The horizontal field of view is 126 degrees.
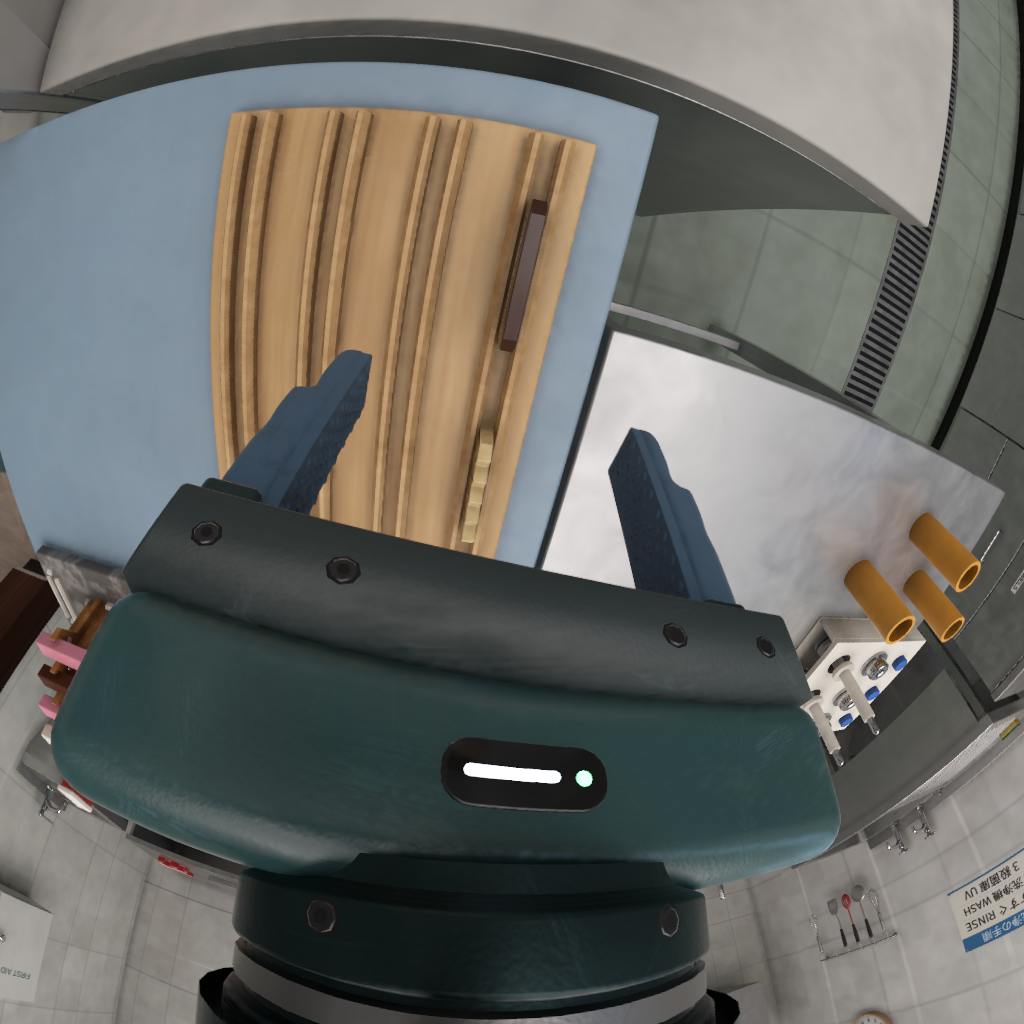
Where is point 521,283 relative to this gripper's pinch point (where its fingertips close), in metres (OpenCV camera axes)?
(0.009, -0.076, 0.054)

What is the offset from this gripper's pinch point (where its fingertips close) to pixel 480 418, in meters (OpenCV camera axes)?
(-0.014, -0.024, 0.124)

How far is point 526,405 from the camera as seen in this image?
279mm

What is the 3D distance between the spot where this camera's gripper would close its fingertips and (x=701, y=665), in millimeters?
106

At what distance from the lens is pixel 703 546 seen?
111 mm

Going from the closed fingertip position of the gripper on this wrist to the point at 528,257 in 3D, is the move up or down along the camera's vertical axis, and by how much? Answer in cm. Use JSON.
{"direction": "up", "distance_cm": 8.7}

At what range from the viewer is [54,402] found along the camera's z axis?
0.252 m

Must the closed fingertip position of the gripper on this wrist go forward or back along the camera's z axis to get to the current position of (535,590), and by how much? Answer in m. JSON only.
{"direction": "back", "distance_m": 0.082}

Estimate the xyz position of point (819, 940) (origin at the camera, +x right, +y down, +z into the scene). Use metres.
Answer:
(1.760, 2.453, 1.410)

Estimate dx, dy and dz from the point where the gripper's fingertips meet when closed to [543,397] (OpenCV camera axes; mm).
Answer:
(24, -40, 136)

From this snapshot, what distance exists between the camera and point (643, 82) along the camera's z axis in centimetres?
19.5

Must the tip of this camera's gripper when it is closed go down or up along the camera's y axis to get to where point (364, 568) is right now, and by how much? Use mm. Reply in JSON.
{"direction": "down", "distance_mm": 40}

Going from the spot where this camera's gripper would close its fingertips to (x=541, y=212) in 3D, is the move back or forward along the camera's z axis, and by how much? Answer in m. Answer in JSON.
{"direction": "forward", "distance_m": 0.036}

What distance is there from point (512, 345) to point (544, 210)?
0.070 m

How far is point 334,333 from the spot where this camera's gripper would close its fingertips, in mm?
151

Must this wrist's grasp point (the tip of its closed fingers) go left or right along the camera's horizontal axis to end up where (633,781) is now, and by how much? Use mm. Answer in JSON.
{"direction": "right", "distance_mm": 19}

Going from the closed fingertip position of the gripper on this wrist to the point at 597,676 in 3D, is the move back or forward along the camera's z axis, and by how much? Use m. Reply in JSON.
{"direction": "back", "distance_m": 0.091}

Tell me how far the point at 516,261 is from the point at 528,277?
0.073 feet

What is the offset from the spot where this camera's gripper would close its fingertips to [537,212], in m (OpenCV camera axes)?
(0.016, -0.107, 0.035)
